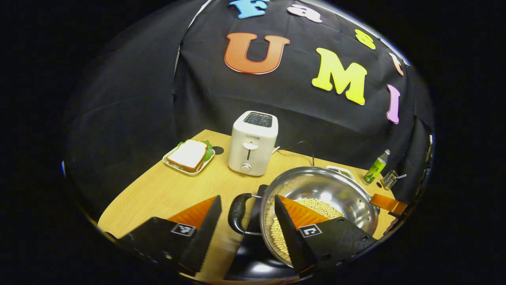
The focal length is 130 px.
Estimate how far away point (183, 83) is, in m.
0.518
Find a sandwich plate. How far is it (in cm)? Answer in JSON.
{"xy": [164, 159], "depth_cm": 32.5}
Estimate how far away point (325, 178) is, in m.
0.228
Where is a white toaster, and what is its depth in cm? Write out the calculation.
Position in the image: (255, 126)
Opposite edges: (231, 138), (273, 147)
Span in the image = √((273 − 231)² + (147 − 138)²) = 43 px
Physical span ≈ 11.1 cm
Depth = focal length × physical span ÷ span in the image = 130 × 11.1 ÷ 43 = 33.6 cm
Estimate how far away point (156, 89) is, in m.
0.425
